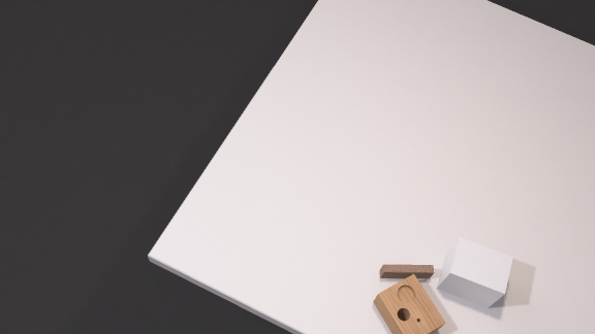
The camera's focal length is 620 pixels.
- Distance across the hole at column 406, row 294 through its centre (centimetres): 2.8 centimetres
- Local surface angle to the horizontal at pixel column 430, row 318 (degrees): 0 degrees
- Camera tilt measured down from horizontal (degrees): 61 degrees
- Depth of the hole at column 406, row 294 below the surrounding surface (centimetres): 0.7 centimetres
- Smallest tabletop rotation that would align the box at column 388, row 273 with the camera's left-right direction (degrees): 0 degrees
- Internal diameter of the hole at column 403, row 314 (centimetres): 2.0 centimetres
